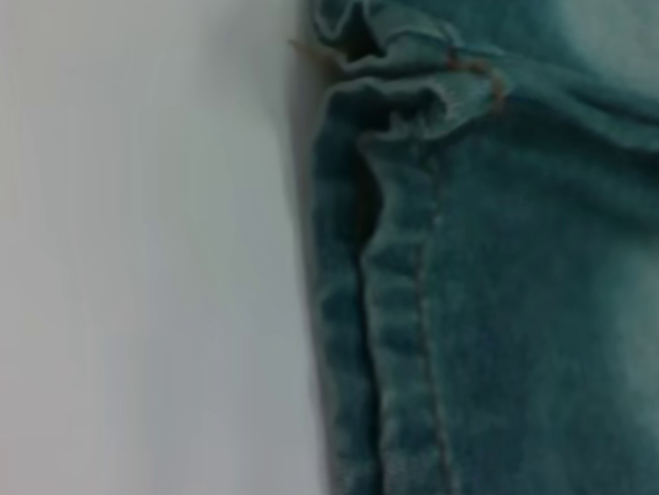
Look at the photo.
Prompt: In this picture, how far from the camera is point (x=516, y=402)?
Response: I'd estimate 0.248 meters.

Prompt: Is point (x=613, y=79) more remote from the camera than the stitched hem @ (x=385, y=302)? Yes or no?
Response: Yes.

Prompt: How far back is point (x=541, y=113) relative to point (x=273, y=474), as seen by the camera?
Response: Estimated 0.050 meters.

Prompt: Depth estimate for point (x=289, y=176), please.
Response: The depth is 0.228 meters.

